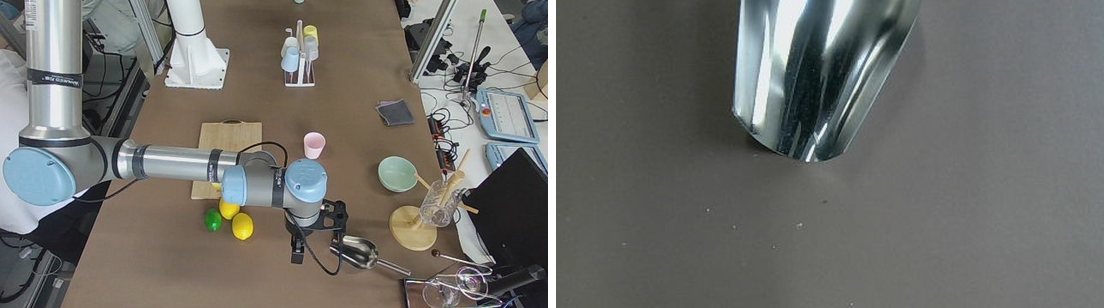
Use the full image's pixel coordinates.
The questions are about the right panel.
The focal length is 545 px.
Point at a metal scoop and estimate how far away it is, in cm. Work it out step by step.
Pixel: (824, 33)
Endpoints: (738, 33), (902, 45)
Span in pixels = √((902 − 738)² + (45 − 33)²) = 164 px
Physical span ≈ 9.2 cm
Depth = focal length × physical span / span in pixels = 545 × 9.2 / 164 = 30.6 cm
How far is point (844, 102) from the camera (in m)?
0.312
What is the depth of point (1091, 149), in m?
0.332
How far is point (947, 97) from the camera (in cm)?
33.1
